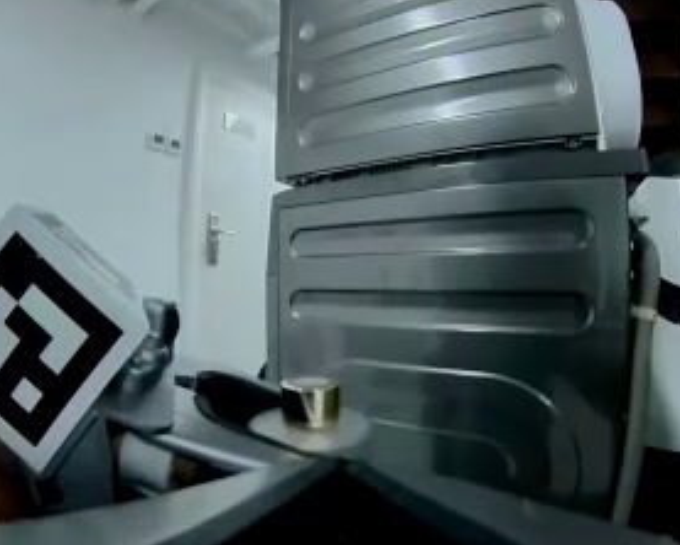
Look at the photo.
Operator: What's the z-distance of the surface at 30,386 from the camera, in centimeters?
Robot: 9.3 cm
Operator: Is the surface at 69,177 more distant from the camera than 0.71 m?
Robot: yep
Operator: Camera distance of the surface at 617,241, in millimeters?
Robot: 341 mm
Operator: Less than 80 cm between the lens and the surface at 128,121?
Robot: nope
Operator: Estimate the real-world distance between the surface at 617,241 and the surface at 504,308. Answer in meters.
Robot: 0.144 m
